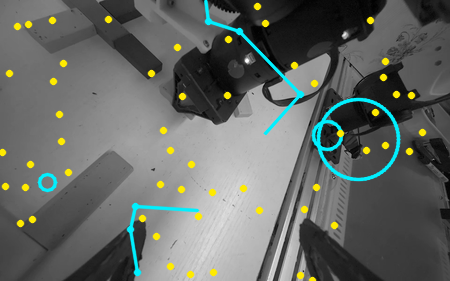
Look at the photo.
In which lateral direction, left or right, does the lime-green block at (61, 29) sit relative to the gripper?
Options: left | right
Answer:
left
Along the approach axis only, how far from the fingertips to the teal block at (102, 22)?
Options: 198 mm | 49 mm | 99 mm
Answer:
198 mm
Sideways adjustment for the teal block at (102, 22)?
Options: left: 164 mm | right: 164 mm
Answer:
left: 164 mm
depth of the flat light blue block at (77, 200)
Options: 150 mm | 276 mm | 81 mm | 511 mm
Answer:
150 mm
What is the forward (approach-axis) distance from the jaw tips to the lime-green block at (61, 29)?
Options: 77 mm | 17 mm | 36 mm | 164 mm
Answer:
164 mm
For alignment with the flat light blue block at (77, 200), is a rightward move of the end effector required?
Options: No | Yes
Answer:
No
